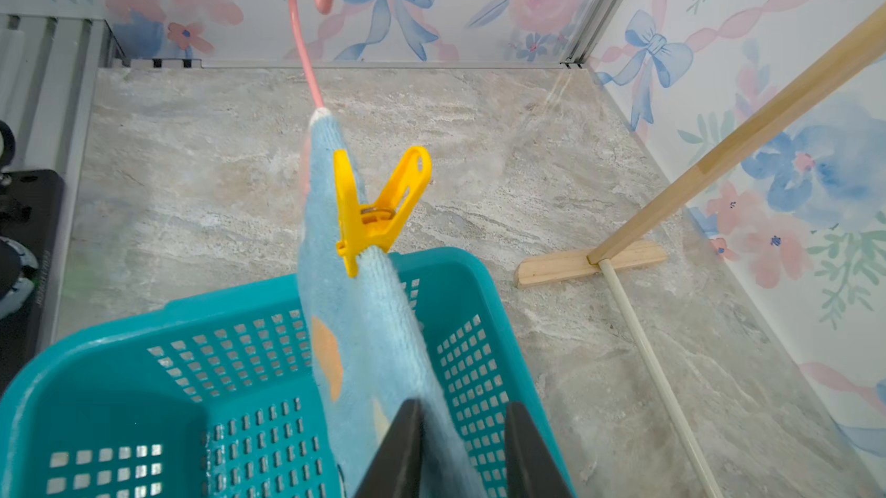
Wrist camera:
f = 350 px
[request] Give me the depth of the teal plastic basket at (127,365). Answer in centimeters. Number only.
[reply] 20.3
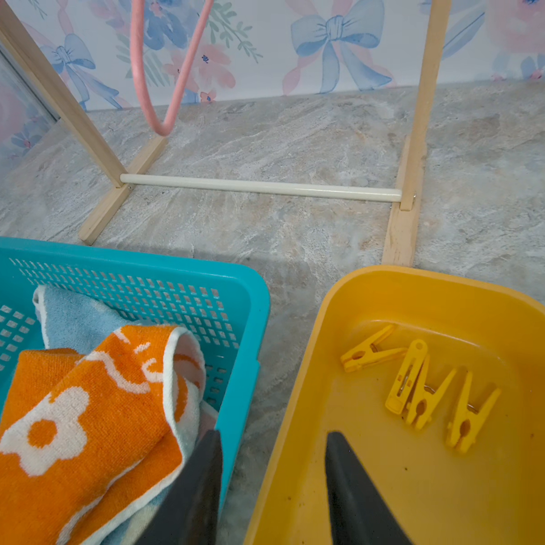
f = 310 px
[request] Give me the depth of the yellow tray at (525,495). Answer in centimeters. Number only.
[reply] 20.0
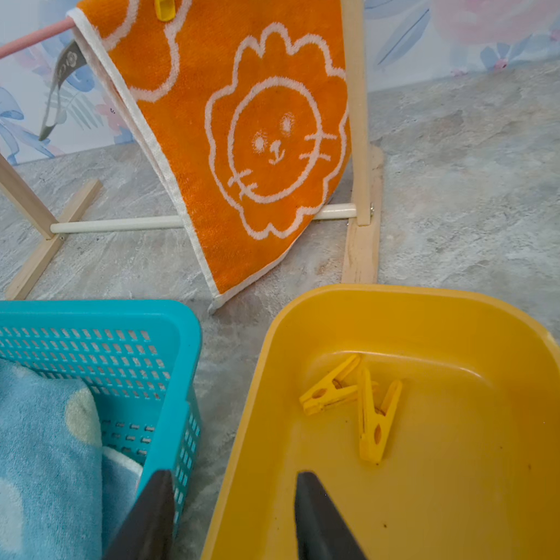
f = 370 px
[request] Give me the depth of the yellow tub at (423,298). Answer in centimeters. Number only.
[reply] 23.9
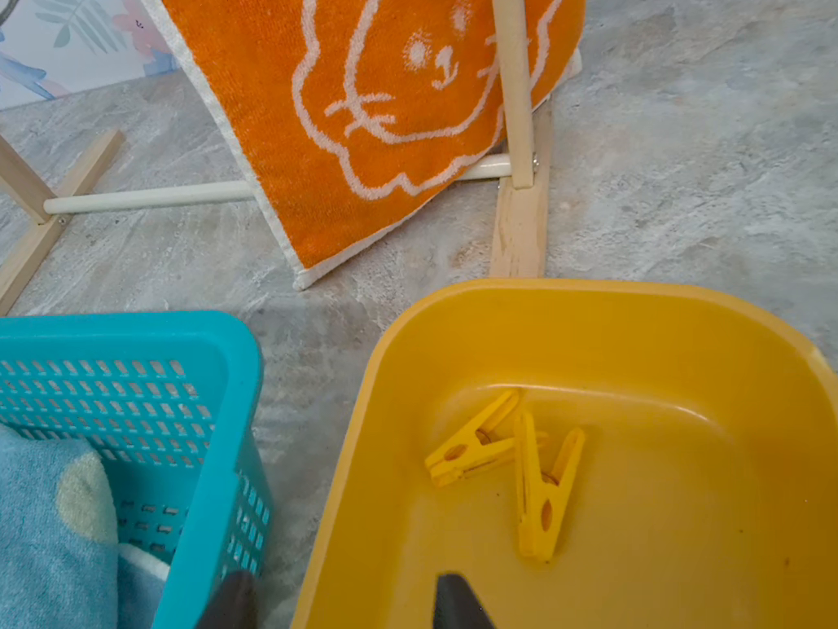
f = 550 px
[request] Give me the depth of the yellow tub at (796,477). Answer in centimeters. Number only.
[reply] 19.3
